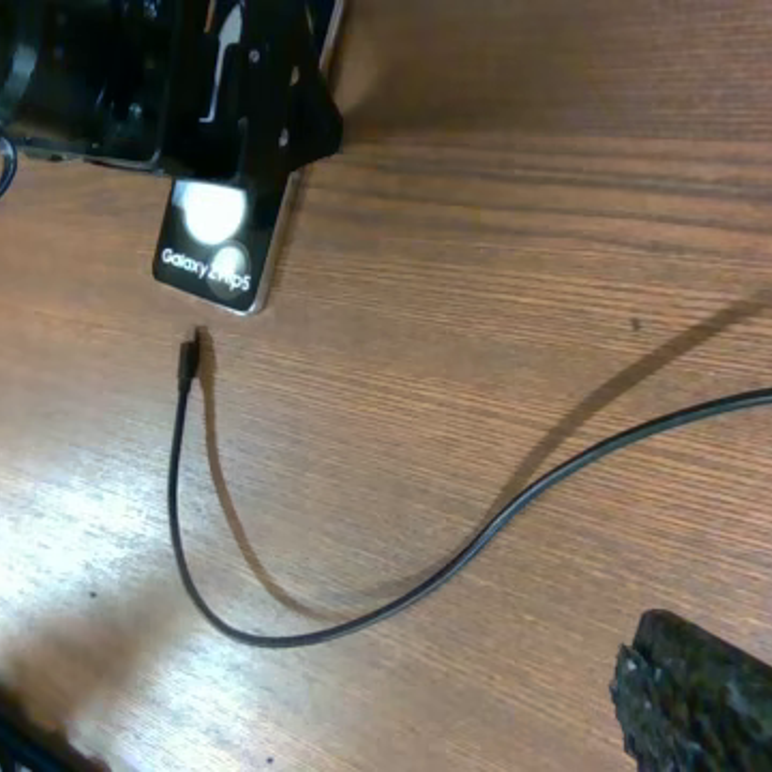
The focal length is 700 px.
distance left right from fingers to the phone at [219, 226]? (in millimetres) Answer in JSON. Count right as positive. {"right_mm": -41}
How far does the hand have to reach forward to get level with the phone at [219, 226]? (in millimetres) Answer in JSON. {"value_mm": 261}
